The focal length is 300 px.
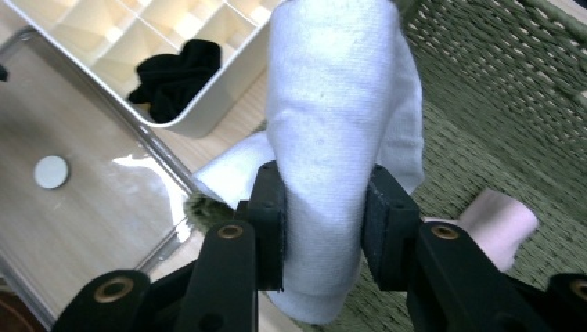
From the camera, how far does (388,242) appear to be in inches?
2.94

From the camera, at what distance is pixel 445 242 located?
0.213ft

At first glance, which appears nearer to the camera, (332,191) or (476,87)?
(332,191)

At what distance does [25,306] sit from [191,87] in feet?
1.027

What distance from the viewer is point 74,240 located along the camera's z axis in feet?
1.023

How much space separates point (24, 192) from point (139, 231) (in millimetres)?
136

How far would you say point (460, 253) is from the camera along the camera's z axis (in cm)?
6.1

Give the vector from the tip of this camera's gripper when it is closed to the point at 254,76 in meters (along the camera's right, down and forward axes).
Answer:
(-0.049, -0.098, 0.196)

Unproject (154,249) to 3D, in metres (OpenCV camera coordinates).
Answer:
(-0.142, 0.086, 0.306)

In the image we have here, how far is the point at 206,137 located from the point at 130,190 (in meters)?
0.097

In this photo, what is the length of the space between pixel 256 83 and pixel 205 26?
0.240 feet

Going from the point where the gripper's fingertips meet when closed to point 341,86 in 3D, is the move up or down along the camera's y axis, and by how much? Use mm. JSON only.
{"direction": "up", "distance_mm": 27}

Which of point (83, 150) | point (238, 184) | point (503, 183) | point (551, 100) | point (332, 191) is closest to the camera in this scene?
point (332, 191)

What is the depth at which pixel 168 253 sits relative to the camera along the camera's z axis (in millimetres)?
305

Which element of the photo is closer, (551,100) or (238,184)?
(238,184)

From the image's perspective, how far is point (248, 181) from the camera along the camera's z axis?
0.109m

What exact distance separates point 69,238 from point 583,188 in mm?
517

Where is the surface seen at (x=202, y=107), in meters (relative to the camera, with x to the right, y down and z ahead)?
(-0.077, -0.050, 0.256)

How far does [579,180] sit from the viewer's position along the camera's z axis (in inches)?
11.37

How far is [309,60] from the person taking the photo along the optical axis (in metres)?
0.078

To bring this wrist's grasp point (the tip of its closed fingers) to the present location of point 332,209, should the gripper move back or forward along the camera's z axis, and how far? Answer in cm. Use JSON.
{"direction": "back", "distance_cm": 2.9}

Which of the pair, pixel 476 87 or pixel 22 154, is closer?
pixel 476 87

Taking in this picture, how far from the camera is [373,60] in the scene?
0.076 m

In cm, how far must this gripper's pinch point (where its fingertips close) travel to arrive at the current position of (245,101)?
22.8

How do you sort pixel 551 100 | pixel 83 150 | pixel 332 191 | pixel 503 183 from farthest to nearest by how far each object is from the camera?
pixel 83 150 → pixel 503 183 → pixel 551 100 → pixel 332 191

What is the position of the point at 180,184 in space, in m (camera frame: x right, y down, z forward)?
(-0.117, 0.020, 0.313)
